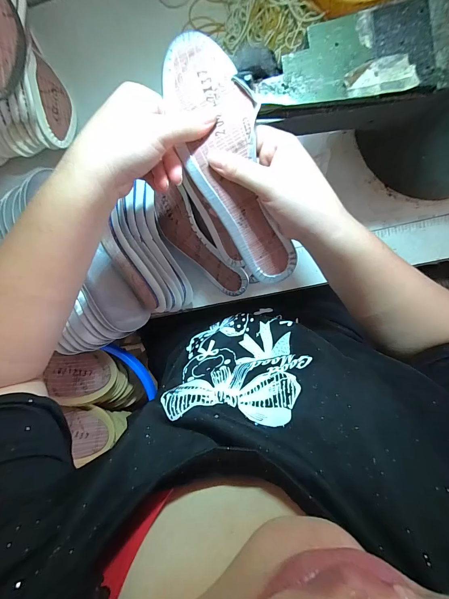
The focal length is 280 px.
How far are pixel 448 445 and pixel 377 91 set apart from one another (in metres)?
0.276

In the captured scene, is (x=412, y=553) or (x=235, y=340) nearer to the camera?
(x=412, y=553)

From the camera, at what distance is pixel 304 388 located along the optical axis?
8.89 inches

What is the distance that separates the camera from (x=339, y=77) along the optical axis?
24.1cm

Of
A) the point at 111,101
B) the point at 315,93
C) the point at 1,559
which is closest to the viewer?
the point at 1,559

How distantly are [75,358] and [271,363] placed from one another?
349mm

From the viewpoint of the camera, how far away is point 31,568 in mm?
161

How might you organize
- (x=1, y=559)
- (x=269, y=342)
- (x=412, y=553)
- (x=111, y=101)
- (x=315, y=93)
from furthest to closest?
1. (x=269, y=342)
2. (x=315, y=93)
3. (x=111, y=101)
4. (x=1, y=559)
5. (x=412, y=553)

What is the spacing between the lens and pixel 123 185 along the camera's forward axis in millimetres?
232

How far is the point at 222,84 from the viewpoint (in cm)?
24.3

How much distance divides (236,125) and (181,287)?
23.6 cm

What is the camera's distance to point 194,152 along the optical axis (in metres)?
0.253

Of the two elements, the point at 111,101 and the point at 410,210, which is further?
the point at 410,210

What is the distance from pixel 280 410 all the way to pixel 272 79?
11.21 inches

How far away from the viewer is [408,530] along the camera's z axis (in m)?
0.136

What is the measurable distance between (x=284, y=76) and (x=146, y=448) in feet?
1.111

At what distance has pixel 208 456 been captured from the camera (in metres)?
0.193

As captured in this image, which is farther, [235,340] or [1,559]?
[235,340]

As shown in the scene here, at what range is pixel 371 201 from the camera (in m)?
0.420

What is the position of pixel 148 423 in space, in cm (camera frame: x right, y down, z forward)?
(-6.5, 10.6, 23.9)

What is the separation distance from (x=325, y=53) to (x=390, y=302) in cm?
22.8

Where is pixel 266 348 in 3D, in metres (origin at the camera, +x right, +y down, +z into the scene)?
(0.050, 0.058, 0.332)

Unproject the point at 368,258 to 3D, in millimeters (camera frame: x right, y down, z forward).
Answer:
(128, -37, 249)
